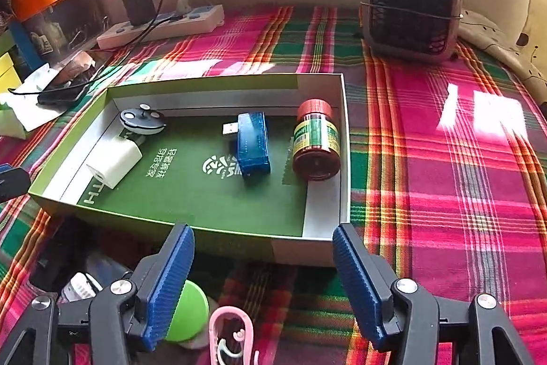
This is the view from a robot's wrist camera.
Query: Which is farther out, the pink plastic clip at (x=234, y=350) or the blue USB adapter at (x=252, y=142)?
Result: the blue USB adapter
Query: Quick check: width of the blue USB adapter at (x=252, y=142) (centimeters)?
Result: 2.3 centimeters
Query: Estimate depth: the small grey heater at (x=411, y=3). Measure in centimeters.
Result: 25.4 centimeters
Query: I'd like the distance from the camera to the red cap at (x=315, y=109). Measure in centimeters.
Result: 20.6 centimeters
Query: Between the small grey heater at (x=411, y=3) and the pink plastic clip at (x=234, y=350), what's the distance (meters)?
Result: 0.347 meters
